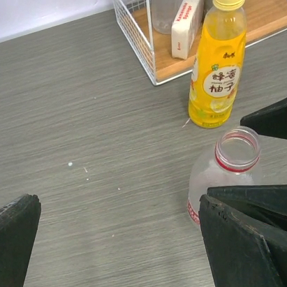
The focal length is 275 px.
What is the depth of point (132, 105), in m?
0.488
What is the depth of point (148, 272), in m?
0.376
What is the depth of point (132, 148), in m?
0.454
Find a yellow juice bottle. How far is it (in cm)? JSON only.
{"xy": [219, 70], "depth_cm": 32.9}
